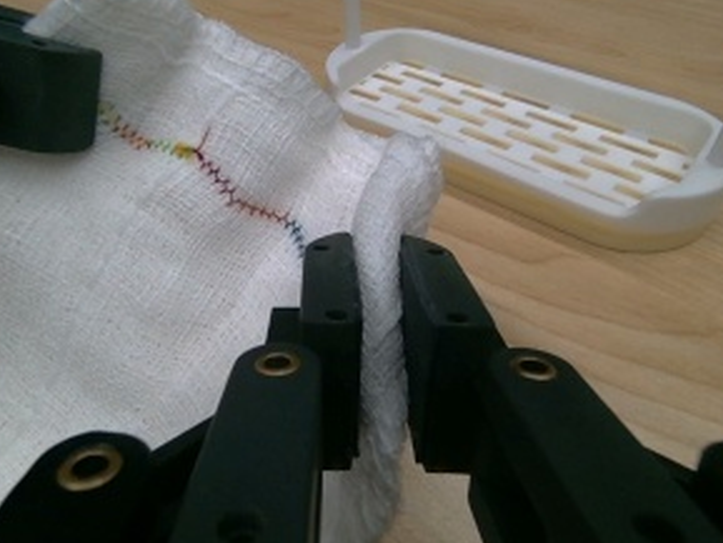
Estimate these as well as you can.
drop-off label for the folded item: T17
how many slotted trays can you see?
there's just one slotted tray.

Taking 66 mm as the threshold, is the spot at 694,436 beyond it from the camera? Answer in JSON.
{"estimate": true}

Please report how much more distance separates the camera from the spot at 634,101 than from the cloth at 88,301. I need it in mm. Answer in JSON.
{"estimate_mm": 93}

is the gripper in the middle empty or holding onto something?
holding onto something

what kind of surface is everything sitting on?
a light wood-grain surface

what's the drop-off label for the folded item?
T17

